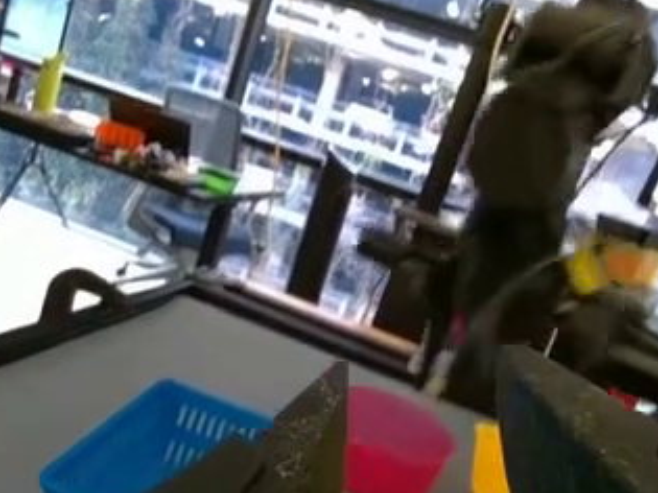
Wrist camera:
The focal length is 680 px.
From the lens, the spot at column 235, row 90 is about 326 centimetres away.
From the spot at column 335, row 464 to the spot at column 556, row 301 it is 35 centimetres.
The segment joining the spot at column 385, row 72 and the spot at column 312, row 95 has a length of 36 centimetres.
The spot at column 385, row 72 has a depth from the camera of 312 centimetres.
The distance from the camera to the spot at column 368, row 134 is 315 centimetres.
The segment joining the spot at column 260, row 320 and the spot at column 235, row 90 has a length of 262 centimetres.
